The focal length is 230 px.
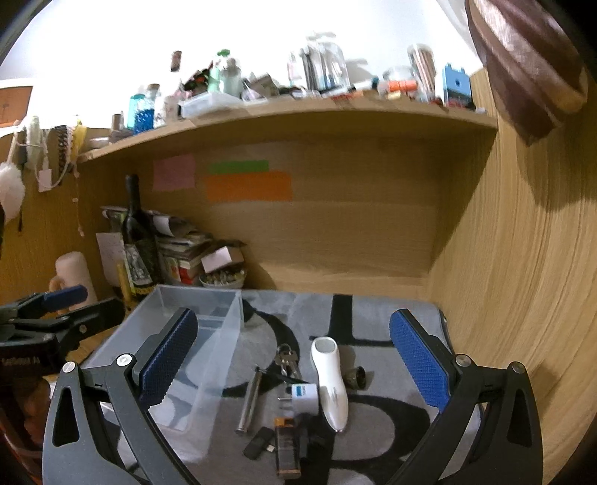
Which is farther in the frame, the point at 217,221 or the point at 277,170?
the point at 217,221

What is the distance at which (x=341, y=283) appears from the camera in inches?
20.54

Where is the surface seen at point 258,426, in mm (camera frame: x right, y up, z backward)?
(-41, -211, -205)

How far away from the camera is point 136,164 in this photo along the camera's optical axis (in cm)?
53.4

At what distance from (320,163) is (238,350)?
0.385 meters

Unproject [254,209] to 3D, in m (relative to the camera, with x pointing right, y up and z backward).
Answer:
(-0.088, 0.084, -0.513)

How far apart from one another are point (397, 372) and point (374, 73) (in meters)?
0.578

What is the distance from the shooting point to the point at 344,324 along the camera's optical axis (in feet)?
1.311

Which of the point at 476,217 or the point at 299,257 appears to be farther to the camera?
the point at 299,257

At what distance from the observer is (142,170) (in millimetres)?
538

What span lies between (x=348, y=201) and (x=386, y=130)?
180 millimetres

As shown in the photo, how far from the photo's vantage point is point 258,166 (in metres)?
0.479

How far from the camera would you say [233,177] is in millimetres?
499

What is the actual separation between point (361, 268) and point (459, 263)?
228 millimetres

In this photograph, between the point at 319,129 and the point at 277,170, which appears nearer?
the point at 319,129

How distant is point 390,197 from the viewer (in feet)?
1.445

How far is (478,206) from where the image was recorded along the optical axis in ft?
0.832

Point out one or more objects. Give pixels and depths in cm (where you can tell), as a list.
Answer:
- white travel adapter [303, 398]: 21.3 cm
- wooden wall [522, 280]
- clear plastic bin [224, 336]
- metal rod [251, 401]: 23.4 cm
- dark cap [356, 377]: 24.9 cm
- pale cylinder [75, 272]
